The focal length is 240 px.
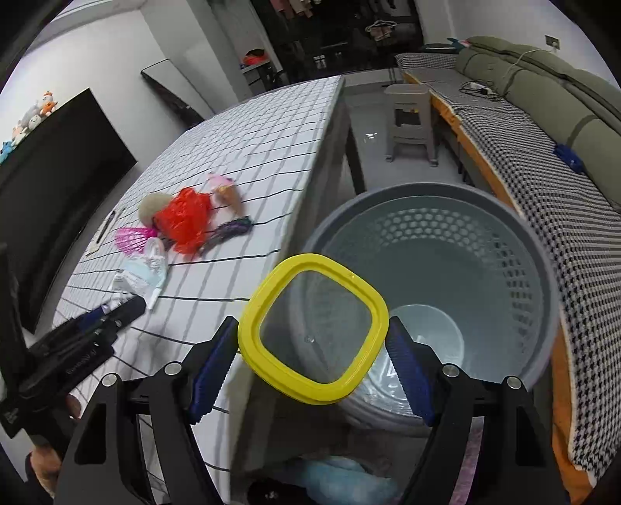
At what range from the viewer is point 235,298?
202mm

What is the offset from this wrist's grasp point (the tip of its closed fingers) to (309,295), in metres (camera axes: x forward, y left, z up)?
(0.097, 0.003, 0.008)

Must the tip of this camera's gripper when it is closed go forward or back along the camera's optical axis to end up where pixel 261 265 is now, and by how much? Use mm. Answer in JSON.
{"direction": "forward", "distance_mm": 85}

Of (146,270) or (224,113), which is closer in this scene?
(146,270)

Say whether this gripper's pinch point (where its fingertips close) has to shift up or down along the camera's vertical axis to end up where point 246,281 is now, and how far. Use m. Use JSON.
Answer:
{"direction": "up", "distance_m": 0.021}

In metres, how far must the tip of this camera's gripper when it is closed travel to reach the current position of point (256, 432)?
0.11

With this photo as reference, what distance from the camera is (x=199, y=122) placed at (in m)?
1.95

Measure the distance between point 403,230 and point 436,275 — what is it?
0.351 feet

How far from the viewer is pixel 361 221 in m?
0.28

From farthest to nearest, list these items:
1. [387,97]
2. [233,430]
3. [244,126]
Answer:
[387,97] > [244,126] > [233,430]

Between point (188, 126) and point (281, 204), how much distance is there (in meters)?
2.45

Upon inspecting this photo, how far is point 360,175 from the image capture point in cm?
102.9

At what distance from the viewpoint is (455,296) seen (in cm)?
33.8

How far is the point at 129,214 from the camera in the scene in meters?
0.49

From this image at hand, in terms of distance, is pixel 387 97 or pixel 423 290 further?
pixel 387 97

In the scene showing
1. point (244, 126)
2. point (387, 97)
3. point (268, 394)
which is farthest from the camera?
point (387, 97)

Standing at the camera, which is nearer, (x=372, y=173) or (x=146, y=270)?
(x=146, y=270)

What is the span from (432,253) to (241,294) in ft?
0.88

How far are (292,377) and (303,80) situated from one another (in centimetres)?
394.2

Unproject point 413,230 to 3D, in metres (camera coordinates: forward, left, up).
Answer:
(0.302, -0.138, 0.047)

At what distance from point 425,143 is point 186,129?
216.8cm

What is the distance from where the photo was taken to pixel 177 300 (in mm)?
228

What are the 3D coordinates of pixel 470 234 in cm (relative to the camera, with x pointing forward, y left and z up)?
(25.5, -20.3, 3.9)

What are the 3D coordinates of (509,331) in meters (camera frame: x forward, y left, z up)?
(0.191, -0.222, -0.074)

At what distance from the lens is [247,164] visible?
1.198ft

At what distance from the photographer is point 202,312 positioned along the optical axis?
0.21 m

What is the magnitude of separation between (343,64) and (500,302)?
150.00 inches
